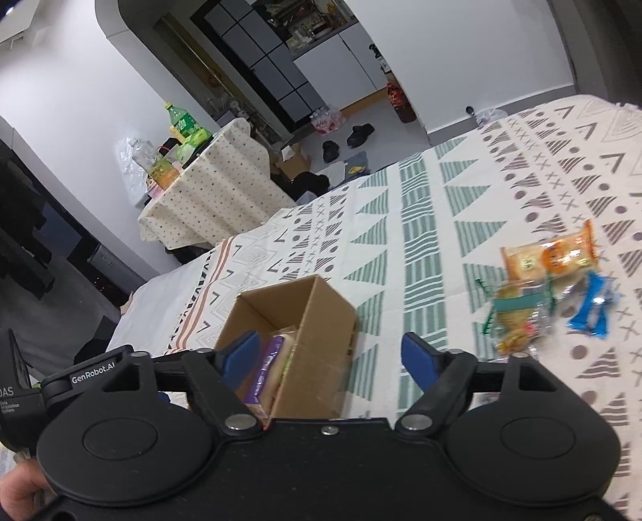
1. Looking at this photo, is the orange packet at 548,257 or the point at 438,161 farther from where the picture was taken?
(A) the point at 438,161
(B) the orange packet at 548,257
A
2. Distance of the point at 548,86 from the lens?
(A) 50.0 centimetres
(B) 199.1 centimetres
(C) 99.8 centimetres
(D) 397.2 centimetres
C
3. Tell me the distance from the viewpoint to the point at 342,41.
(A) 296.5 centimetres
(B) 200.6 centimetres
B
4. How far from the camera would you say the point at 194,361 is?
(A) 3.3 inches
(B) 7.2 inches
A
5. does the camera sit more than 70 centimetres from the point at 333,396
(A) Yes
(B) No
B
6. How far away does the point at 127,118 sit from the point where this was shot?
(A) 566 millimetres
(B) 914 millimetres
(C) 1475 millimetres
C
